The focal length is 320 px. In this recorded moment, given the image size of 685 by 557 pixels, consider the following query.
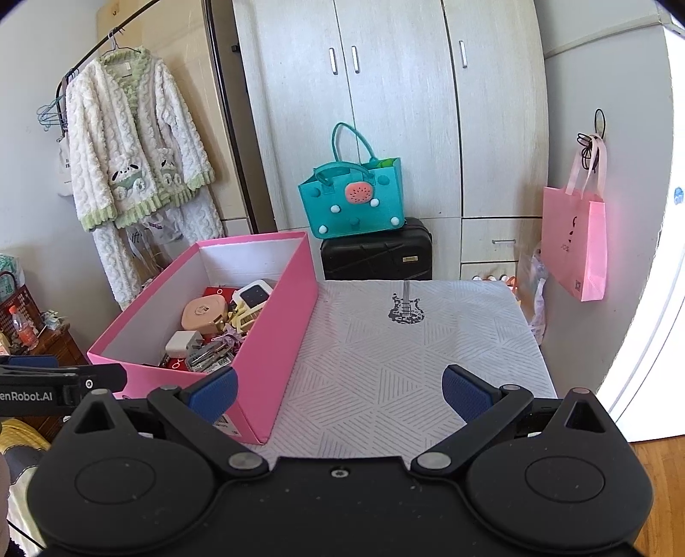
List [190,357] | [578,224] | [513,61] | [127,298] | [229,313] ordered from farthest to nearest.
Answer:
[127,298] > [513,61] > [578,224] > [229,313] > [190,357]

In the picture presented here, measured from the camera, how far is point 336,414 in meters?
0.320

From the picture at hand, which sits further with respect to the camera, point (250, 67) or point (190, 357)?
point (250, 67)

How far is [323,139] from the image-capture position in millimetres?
996

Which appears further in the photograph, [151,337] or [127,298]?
[127,298]

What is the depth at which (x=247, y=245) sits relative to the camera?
487 millimetres

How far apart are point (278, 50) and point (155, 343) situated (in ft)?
3.281

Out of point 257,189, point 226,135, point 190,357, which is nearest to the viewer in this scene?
point 190,357

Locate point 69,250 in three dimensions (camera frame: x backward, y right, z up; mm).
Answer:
(-1137, -1325, 235)

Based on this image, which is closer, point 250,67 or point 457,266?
point 250,67

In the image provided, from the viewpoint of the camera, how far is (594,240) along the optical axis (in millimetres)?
578

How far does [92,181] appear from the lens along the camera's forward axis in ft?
2.355

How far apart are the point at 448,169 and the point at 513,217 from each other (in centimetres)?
31.5

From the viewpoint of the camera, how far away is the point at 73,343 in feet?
2.931

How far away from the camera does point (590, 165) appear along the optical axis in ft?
1.885

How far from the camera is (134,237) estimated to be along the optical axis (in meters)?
1.393

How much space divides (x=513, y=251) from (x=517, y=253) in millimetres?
22

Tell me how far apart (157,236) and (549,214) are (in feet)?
5.508

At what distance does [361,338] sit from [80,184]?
970 millimetres

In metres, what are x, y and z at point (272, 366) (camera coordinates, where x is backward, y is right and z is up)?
(-0.322, -0.069, -0.070)

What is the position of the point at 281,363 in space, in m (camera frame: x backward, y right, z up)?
(-0.346, -0.064, -0.073)

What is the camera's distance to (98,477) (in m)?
0.041

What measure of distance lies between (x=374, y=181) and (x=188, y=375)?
0.804 metres
